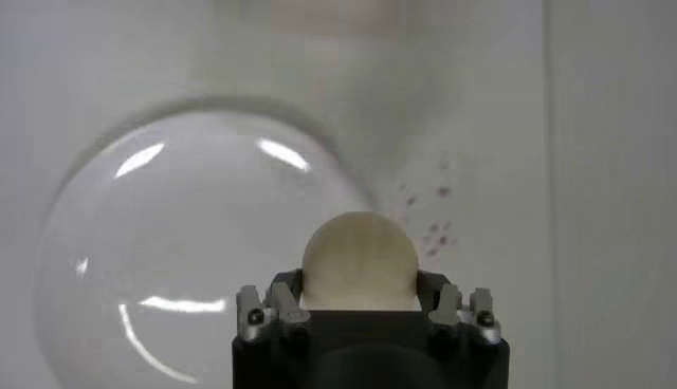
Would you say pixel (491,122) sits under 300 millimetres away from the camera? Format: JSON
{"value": false}
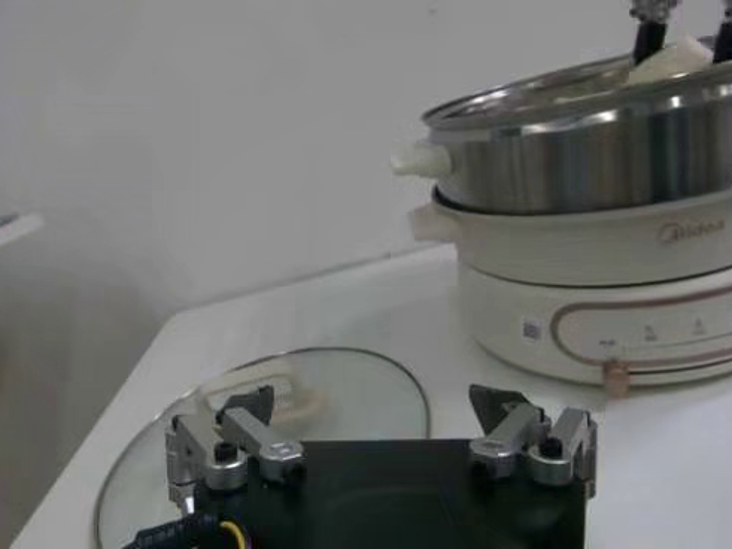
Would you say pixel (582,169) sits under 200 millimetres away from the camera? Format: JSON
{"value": false}
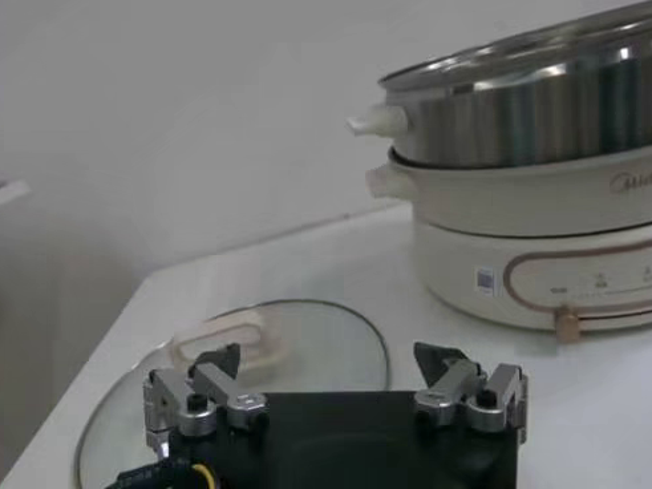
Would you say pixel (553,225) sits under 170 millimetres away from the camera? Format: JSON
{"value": false}
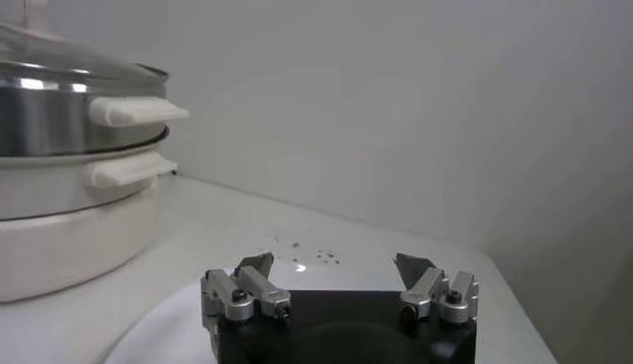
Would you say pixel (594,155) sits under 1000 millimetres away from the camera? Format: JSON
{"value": true}
